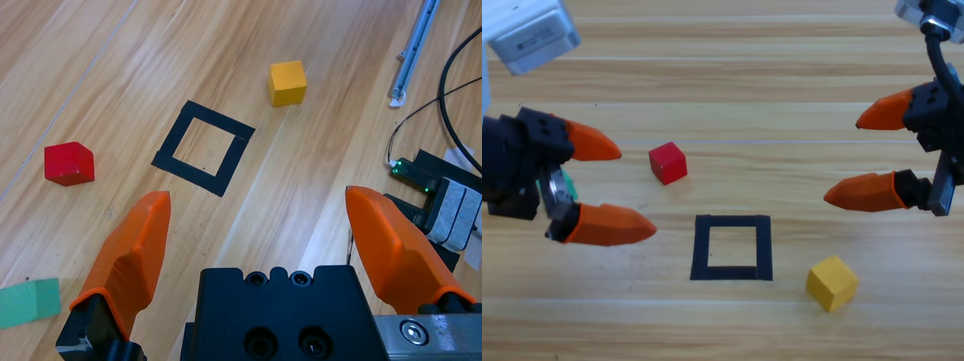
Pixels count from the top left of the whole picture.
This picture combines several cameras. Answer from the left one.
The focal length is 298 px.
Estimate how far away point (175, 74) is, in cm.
41.6
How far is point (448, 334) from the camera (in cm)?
6.7
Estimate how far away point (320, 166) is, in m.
0.378
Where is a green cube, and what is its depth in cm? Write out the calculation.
Pixel: (29, 303)
Opposite edges: (23, 282), (33, 320)
Size in pixels = √((33 - 23)² + (320 - 282)²) = 39 px
Real size ≈ 4.1 cm
Depth = focal length · real size / size in pixels = 298 · 4.1 / 39 = 31.3 cm
